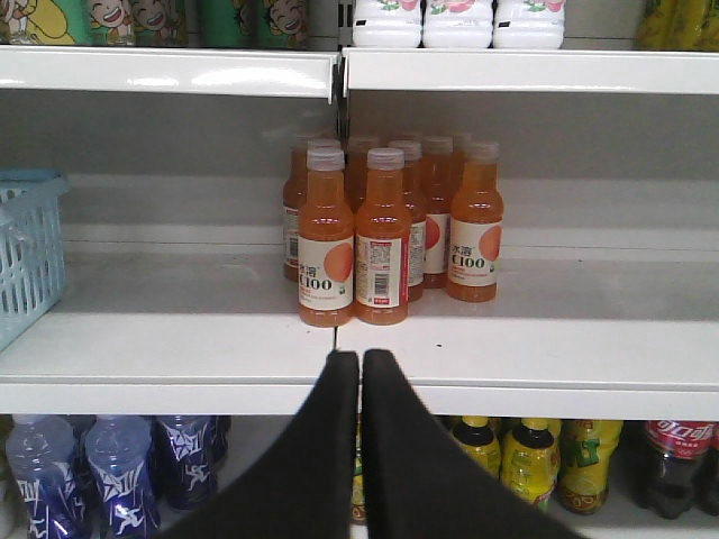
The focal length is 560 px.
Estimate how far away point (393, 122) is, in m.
0.801
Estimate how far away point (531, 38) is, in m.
0.498
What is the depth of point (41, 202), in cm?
59.9
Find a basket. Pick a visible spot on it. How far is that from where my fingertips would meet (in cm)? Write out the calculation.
Where the fingertips would meet: at (358, 392), depth ≈ 12.0 cm
Basket: at (30, 244), depth ≈ 59.6 cm
Ahead = object depth − fingertip depth = 59.6 − 12.0 = 47.6 cm
Right of the fingertips ≈ -34.6 cm
Down from the fingertips ≈ -4.0 cm
Total distance = √(ahead² + right² + down²) = √(47.6² + (-34.6)² + (-4.0)²) = 59.0 cm
